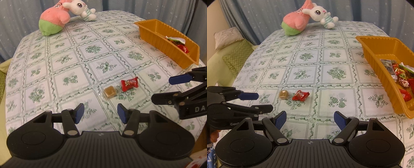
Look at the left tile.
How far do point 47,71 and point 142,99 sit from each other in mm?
264

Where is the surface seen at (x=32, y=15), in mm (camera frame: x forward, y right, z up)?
(492, -558, 549)

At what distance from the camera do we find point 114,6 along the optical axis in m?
0.642

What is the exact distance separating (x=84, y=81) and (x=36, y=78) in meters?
0.151

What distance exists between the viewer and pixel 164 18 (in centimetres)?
79.5

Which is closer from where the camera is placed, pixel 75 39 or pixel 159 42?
pixel 159 42

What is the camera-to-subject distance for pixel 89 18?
1.411 feet

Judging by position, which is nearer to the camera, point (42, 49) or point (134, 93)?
point (134, 93)

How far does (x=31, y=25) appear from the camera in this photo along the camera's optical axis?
558mm

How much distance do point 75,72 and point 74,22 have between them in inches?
15.50

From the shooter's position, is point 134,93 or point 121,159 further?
point 134,93

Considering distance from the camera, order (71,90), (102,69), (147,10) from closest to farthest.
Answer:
(71,90) < (102,69) < (147,10)

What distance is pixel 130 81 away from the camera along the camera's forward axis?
0.662 feet

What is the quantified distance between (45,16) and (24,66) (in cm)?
24.0

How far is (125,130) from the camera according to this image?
6.3 cm

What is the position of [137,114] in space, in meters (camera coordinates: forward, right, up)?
(0.085, 0.035, -0.032)

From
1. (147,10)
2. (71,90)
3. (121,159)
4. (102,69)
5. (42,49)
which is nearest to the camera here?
(121,159)

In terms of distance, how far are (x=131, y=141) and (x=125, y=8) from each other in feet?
3.177

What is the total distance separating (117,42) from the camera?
1.044 feet

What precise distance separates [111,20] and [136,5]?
505mm

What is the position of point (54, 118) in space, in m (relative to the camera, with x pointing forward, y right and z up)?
(0.084, -0.047, -0.037)

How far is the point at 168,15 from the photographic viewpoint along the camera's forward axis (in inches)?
28.89

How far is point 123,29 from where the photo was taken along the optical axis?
38.2 centimetres
